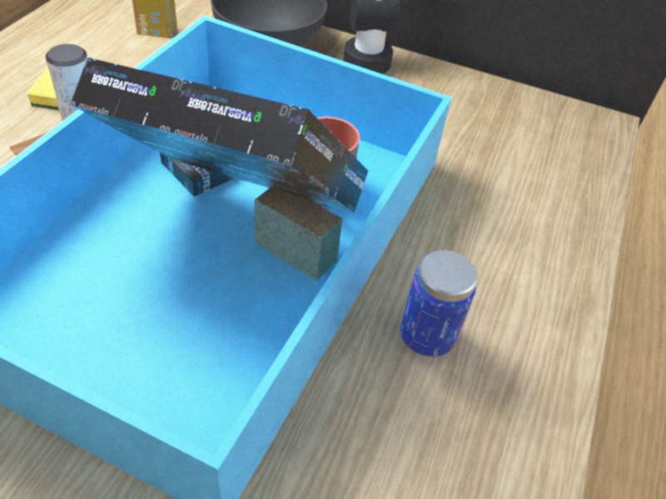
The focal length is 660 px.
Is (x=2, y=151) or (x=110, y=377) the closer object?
(x=110, y=377)

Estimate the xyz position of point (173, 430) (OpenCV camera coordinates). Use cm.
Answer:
(-16.2, 18.4, 66.5)

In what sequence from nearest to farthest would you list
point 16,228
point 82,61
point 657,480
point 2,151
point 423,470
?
point 423,470 → point 16,228 → point 82,61 → point 2,151 → point 657,480

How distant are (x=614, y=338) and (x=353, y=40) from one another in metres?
1.024

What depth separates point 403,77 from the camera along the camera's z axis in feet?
3.776

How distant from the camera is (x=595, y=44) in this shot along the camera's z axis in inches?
43.20

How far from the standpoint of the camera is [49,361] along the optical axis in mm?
707

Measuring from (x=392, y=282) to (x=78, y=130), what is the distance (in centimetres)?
43.6

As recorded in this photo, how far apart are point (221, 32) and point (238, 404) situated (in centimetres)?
58.2

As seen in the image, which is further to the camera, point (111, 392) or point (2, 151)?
point (2, 151)

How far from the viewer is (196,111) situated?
0.631 m

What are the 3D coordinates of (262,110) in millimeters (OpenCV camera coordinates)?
(-65, -129, 608)

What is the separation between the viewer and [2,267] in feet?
2.571

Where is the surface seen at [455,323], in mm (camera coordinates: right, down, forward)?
(133, 81, 711)

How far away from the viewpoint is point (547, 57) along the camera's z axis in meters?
1.145

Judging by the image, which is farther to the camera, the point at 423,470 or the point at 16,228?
the point at 16,228

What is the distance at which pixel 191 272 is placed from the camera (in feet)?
2.646

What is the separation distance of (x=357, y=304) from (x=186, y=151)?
271 millimetres

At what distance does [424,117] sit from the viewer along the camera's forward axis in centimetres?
93.5

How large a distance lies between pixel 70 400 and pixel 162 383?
5.52 inches

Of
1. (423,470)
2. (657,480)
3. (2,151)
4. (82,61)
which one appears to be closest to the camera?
(423,470)

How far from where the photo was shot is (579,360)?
773 mm

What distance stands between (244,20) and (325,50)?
16.1 centimetres
